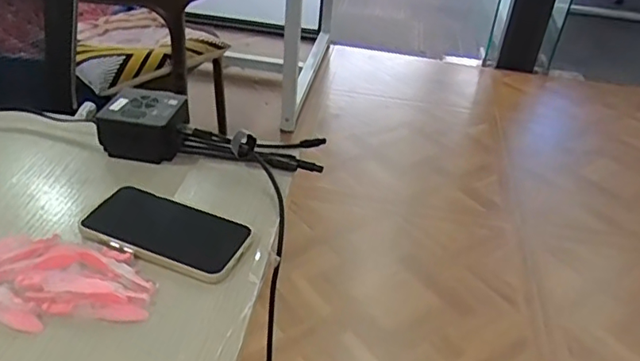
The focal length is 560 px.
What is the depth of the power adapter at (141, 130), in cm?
60.2
